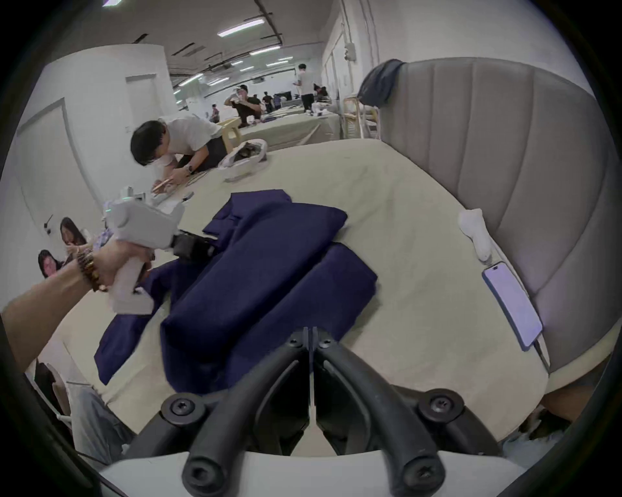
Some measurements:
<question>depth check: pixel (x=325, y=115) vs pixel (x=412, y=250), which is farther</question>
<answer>Pixel (x=325, y=115)</answer>
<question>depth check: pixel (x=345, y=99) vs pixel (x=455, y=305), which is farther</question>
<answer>Pixel (x=345, y=99)</answer>
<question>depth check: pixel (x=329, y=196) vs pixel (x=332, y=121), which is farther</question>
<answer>Pixel (x=332, y=121)</answer>
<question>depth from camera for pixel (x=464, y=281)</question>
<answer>22.5 centimeters</answer>
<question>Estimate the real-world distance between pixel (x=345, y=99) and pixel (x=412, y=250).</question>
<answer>278.8 centimeters</answer>
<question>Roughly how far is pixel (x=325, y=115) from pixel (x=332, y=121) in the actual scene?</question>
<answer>17.7 centimeters</answer>
